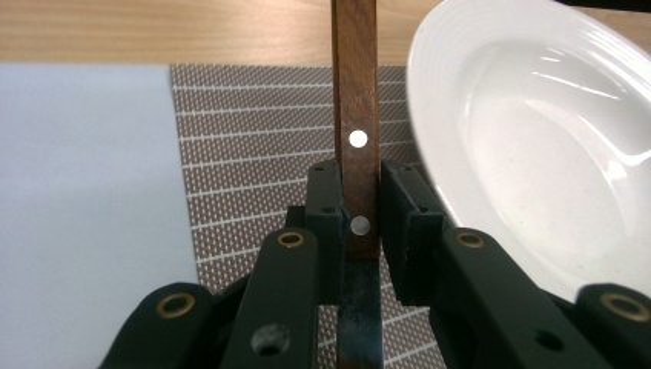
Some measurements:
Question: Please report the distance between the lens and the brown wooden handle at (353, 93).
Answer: Around 3.7 in.

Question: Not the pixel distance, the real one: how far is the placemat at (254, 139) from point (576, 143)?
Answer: Around 7.4 in.

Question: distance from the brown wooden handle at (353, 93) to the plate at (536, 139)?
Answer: Around 5.8 in.

